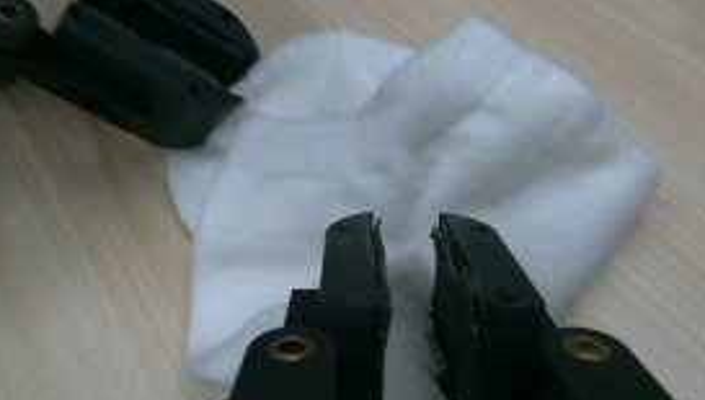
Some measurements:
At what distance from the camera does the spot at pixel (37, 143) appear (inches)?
about 6.0 in
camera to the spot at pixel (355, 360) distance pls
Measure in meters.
about 0.068 m
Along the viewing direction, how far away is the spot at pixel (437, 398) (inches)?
about 3.3 in
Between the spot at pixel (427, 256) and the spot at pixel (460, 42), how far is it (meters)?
about 0.043 m
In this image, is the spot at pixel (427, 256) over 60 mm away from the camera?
yep
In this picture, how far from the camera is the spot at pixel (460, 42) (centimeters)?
about 10.9 cm
